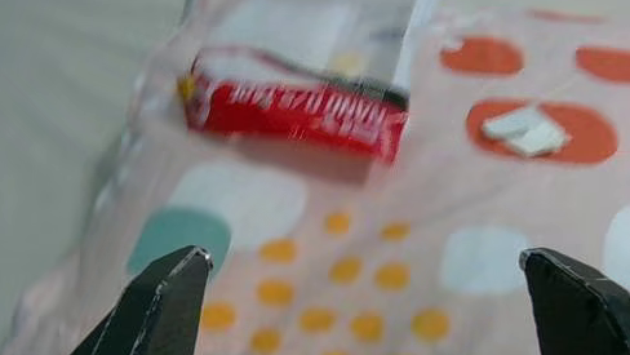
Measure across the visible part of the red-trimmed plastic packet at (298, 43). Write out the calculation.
True span ≈ 12.1 cm
Edges: (212, 29), (411, 63)
Apparent span = √((411 - 212)² + (63 - 29)²) = 202 px
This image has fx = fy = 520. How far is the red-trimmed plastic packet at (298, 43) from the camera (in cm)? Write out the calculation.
Distance from the camera = focal length × true span / apparent span = 520 × 12.1 / 202 = 31.1 cm
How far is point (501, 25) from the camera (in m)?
0.349
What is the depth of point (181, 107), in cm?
29.3
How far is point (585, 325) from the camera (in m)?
0.084
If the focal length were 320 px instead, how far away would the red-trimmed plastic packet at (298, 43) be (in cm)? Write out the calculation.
Distance from the camera = focal length × true span / apparent span = 320 × 12.1 / 202 = 19.2 cm
